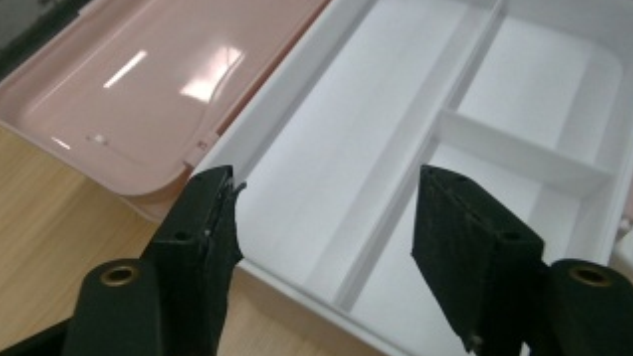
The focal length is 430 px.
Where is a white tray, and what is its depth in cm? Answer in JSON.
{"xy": [472, 66], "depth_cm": 23.8}
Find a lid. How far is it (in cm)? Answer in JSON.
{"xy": [130, 92], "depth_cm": 27.5}
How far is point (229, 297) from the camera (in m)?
0.292
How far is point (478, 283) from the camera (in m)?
0.072
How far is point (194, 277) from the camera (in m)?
0.071
